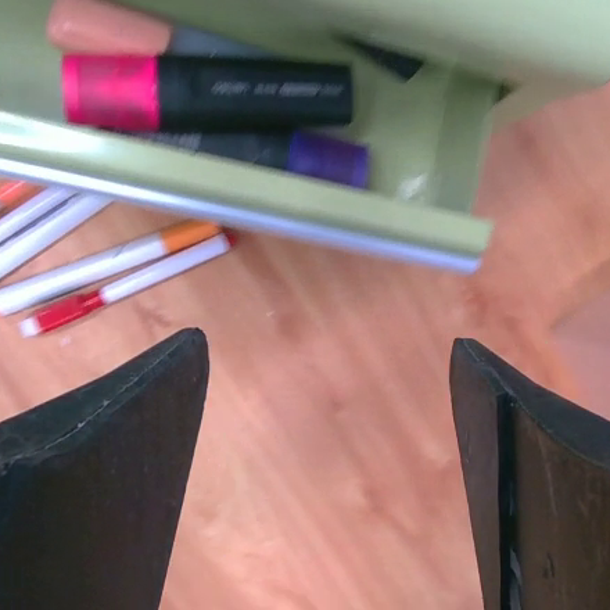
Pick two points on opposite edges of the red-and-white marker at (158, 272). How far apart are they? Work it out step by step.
Physical size ≈ 11.4 cm
Edge pixels: (21, 330), (235, 240)
Apparent size = √((235 - 21)² + (330 - 240)²) = 232 px
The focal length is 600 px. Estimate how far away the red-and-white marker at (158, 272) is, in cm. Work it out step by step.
Distance from the camera = focal length × physical size / apparent size = 600 × 11.4 / 232 = 29.5 cm
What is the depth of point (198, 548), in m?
0.320
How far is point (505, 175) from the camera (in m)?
0.358
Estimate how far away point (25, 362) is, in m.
0.303
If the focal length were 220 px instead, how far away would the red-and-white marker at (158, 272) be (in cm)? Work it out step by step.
Distance from the camera = focal length × physical size / apparent size = 220 × 11.4 / 232 = 10.8 cm
